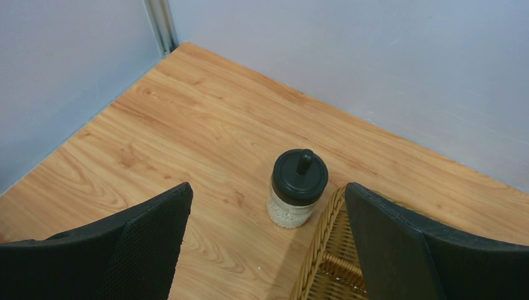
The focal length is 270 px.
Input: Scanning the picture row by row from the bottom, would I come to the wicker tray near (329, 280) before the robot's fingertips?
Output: Yes.
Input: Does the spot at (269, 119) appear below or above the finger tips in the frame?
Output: In the frame, the spot at (269, 119) is above the finger tips.
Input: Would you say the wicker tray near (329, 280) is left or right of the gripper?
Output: To reach the wicker tray near (329, 280), the hand has to go right.
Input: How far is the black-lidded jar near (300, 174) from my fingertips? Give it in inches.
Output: From the fingertips, the distance to the black-lidded jar near (300, 174) comes to 5.8 inches.
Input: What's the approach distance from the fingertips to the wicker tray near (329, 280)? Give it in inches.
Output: The axial distance from the jaws to the wicker tray near (329, 280) is 0.5 inches.
